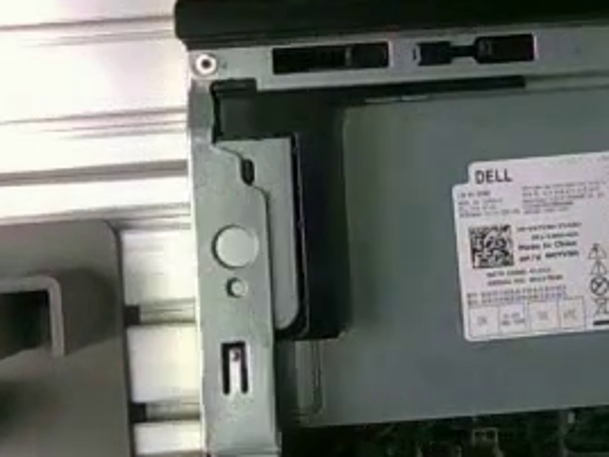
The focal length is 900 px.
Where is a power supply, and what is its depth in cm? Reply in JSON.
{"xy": [582, 244], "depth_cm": 21.6}
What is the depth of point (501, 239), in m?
0.22
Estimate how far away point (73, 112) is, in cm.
37.4
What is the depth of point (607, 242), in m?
0.22
